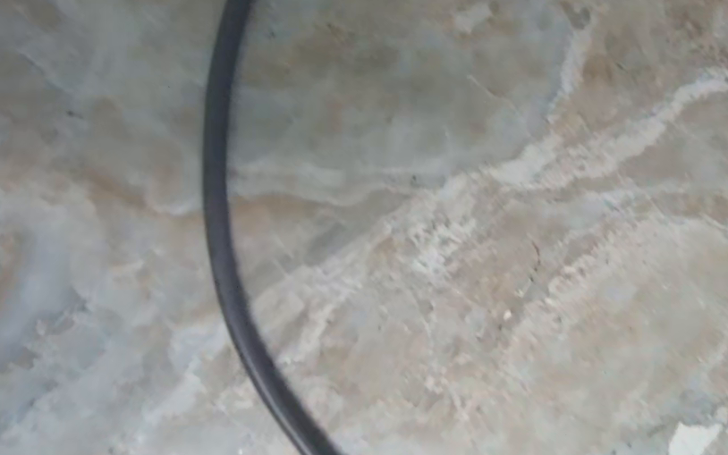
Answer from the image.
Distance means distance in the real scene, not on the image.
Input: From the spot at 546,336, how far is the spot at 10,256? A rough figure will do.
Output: ~13 cm
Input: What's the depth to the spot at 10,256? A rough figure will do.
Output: I'd estimate 15 cm.
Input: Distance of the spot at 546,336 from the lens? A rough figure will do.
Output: About 17 cm from the camera.
